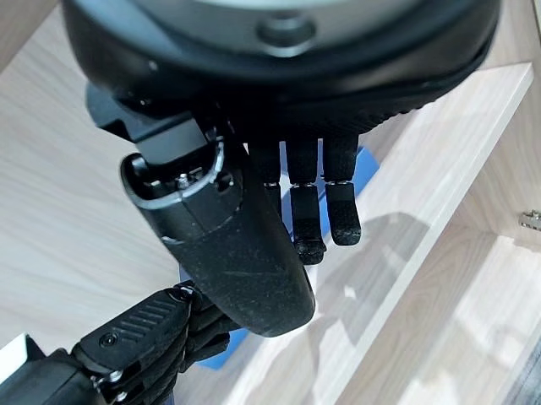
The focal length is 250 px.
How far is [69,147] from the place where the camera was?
1.130ft

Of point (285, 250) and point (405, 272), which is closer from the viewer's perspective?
point (285, 250)

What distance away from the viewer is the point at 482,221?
0.477 m

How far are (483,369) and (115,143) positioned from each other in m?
0.677

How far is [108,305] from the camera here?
429 mm

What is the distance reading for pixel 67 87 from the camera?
32.3cm

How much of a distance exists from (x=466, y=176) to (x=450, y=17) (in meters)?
0.254

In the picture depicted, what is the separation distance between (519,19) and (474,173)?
0.419 feet

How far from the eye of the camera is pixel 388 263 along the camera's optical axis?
0.254 m

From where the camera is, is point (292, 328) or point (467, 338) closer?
point (292, 328)

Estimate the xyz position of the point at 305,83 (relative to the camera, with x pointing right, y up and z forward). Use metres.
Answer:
(0.007, 0.026, 0.052)

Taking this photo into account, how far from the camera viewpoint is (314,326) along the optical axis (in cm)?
27.1

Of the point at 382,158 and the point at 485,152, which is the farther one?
the point at 382,158

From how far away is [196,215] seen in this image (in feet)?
0.196

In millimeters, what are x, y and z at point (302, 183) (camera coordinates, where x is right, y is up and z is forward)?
(19, 16, 151)

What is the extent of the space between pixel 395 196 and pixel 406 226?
0.144 feet

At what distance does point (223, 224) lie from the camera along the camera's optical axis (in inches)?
2.50

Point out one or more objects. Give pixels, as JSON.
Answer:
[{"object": "blue folder", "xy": [365, 163]}]
